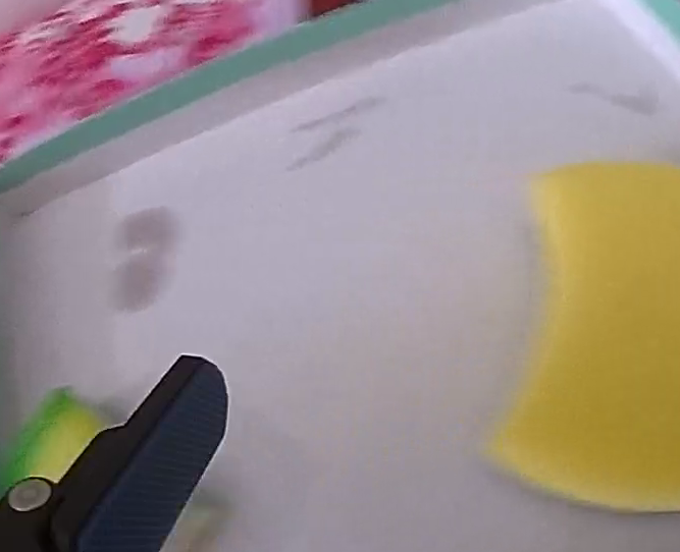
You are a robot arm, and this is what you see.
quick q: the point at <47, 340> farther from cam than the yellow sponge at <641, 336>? yes
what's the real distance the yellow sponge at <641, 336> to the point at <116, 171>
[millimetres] 217
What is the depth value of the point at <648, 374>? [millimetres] 145
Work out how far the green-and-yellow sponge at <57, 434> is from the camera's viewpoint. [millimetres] 189
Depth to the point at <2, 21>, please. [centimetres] 36.3
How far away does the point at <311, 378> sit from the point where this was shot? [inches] 7.9
